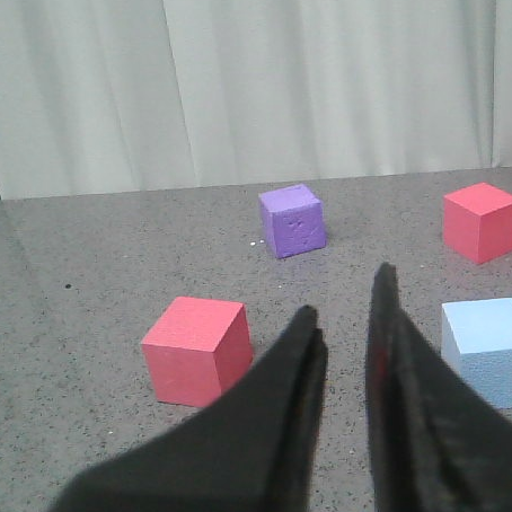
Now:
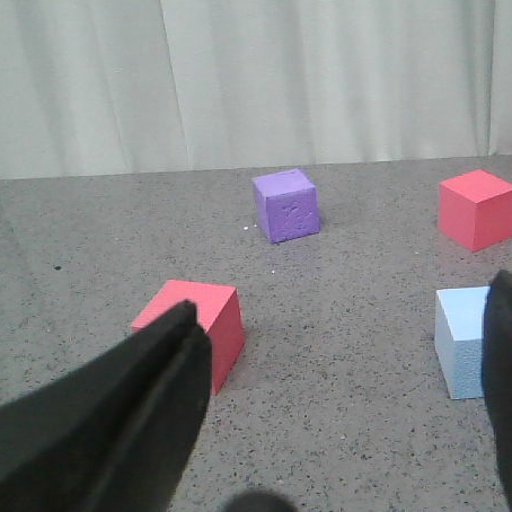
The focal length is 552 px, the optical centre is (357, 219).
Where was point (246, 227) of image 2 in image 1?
[253, 242]
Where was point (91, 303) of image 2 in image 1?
[101, 321]
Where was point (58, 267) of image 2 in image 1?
[68, 286]
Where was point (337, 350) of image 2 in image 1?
[345, 364]
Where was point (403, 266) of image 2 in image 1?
[408, 280]
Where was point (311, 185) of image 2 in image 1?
[317, 200]
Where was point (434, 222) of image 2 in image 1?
[439, 235]
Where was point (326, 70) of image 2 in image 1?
[330, 86]
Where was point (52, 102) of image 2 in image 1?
[61, 122]
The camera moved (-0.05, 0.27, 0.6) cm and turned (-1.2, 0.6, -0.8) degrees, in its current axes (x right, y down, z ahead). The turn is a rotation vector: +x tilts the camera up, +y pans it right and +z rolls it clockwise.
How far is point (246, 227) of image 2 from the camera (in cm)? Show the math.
In image 1: (253, 242)
Lens distortion: small
Corrected for the turn = (253, 242) rotated by (1.2, -0.6, 0.8) degrees = (247, 229)
Disparity in y = 229 − 227 = 2 px, too small to triangulate
Depth by eye ≈ 66.7 cm
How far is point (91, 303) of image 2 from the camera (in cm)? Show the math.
In image 1: (101, 321)
Lens distortion: small
Corrected for the turn = (101, 321) rotated by (1.2, -0.6, 0.8) degrees = (94, 306)
Disparity in x = 94 − 91 = 3 px, too small to triangulate
Depth by eye ≈ 54.4 cm
